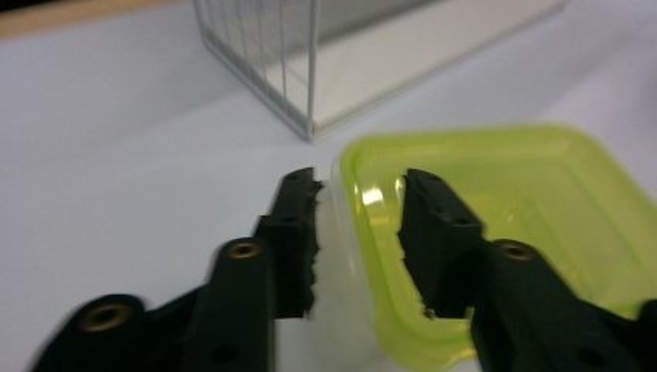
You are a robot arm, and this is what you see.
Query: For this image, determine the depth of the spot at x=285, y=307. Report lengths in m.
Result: 0.081 metres
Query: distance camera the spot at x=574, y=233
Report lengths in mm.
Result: 207 millimetres
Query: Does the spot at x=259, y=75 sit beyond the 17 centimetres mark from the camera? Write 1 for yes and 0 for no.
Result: 1
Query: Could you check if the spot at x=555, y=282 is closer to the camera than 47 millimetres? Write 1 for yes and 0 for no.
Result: 0
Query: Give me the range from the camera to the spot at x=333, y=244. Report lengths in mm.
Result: 194 millimetres
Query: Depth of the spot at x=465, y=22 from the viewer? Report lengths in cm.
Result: 33.8 centimetres
